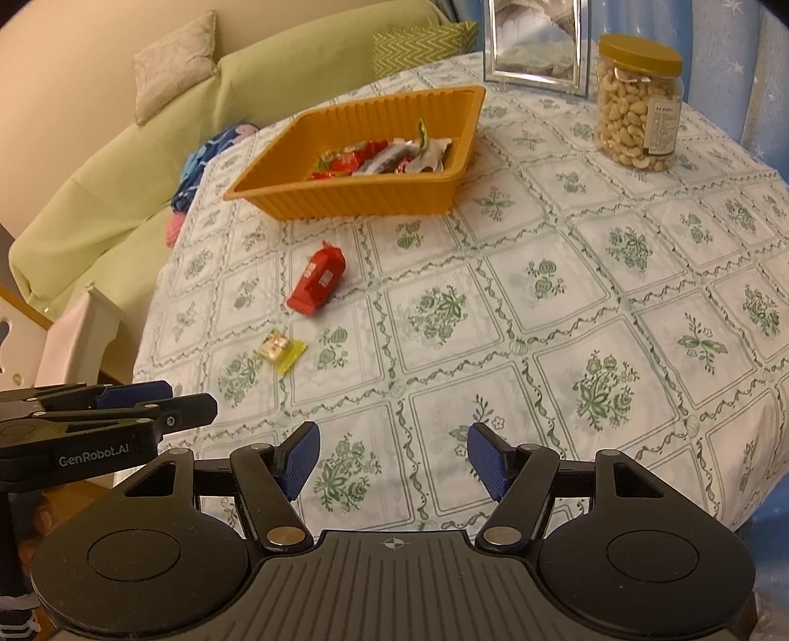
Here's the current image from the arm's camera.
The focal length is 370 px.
Query: Compute the real length of the red packet. I need it in cm.
Result: about 6.4 cm
Query: will need to grip the red packet, how wide is it
I need it in cm.
Result: about 3.0 cm
Query: Could you check which is nearer to the camera, the orange plastic tray or the red packet?
Result: the red packet
